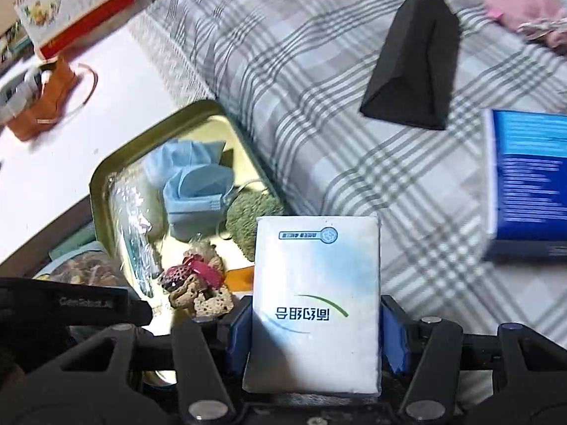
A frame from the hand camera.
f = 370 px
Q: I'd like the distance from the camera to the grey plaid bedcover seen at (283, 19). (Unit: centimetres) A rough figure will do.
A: 40 cm
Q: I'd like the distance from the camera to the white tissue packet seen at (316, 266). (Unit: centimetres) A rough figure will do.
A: 13 cm
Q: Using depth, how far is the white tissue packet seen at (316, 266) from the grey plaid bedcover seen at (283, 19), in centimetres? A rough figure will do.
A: 37 cm
